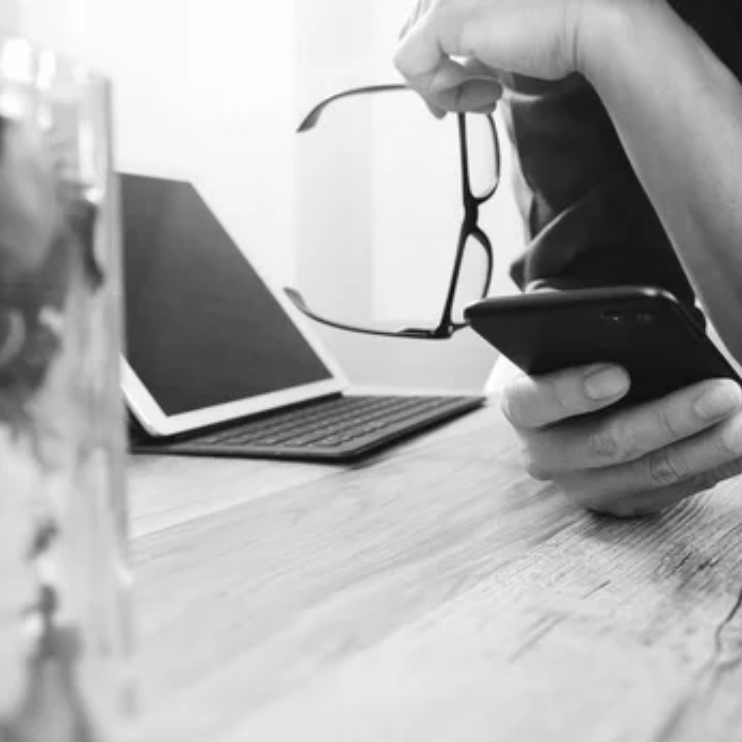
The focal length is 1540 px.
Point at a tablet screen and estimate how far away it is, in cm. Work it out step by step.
Location: (200, 307)
Edge pixels: (123, 174), (254, 395)
Size in pixels = √((254 - 123)² + (395 - 174)²) = 257 px
Real size ≈ 15.3 cm
Depth = focal length × real size / size in pixels = 1540 × 15.3 / 257 = 91.7 cm
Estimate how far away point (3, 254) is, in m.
0.41
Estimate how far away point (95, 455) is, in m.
0.43
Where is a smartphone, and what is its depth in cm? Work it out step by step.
Location: (605, 337)
Edge pixels: (464, 314), (738, 372)
Size in pixels = √((738 - 464)² + (372 - 314)²) = 280 px
Real size ≈ 11.2 cm
Depth = focal length × real size / size in pixels = 1540 × 11.2 / 280 = 61.6 cm
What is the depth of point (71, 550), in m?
0.43
